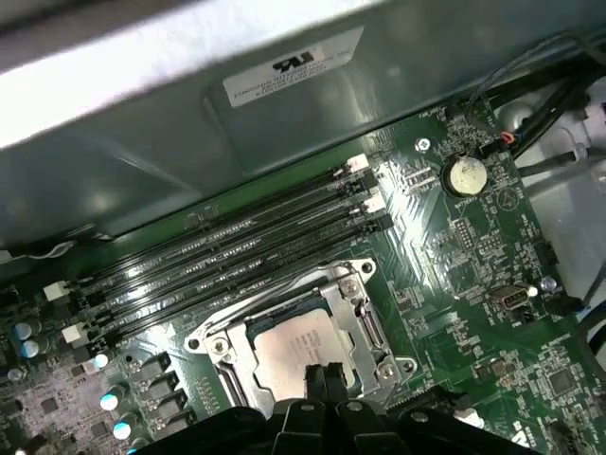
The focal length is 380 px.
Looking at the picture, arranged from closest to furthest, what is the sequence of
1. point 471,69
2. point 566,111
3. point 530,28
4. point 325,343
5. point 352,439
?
1. point 352,439
2. point 530,28
3. point 471,69
4. point 325,343
5. point 566,111

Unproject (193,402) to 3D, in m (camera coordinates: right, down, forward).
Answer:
(-0.054, 0.085, 0.187)

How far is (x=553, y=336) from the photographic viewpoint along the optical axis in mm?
202

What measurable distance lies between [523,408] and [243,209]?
0.183m

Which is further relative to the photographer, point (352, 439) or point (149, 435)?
point (149, 435)

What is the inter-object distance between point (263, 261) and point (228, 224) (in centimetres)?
2.5

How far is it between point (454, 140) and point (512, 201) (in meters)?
0.046

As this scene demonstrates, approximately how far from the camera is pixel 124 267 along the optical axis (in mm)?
182

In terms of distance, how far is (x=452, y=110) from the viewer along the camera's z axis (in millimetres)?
197

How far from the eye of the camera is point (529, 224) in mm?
201

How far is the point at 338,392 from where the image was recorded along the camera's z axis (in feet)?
0.416

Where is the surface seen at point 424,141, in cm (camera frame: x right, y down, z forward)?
(6.4, -4.7, 19.5)

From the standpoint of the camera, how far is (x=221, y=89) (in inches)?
2.93

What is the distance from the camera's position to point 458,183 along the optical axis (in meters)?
0.192

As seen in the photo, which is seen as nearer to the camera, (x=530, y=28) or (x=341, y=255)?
(x=530, y=28)

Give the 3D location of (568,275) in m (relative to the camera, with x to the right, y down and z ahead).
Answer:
(0.156, 0.025, 0.217)

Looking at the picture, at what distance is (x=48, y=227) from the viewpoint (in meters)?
0.127

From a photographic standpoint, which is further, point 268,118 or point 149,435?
point 149,435

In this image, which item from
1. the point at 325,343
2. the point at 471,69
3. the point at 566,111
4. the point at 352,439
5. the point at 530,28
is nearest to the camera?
the point at 352,439

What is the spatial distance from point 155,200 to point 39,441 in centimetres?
13.6

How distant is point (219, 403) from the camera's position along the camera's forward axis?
0.617 feet

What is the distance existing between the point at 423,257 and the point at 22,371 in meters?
0.207

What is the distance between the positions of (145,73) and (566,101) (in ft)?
0.792
